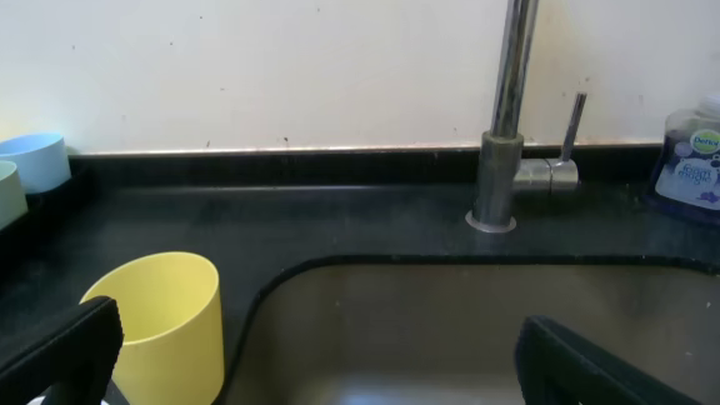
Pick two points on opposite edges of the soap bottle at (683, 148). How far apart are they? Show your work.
True size ≈ 10.5 cm
Edges: (683, 110), (683, 214)
Size in the image = 214 - 110 = 104 px
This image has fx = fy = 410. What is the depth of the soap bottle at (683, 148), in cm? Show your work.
Distance = focal length * true size / size in the image = 410 * 10.5 / 104 = 41.4 cm
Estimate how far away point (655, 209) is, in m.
0.426
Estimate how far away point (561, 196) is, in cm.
45.4
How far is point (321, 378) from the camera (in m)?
0.278
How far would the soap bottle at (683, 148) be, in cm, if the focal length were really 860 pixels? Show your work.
Distance = focal length * true size / size in the image = 860 * 10.5 / 104 = 86.8 cm
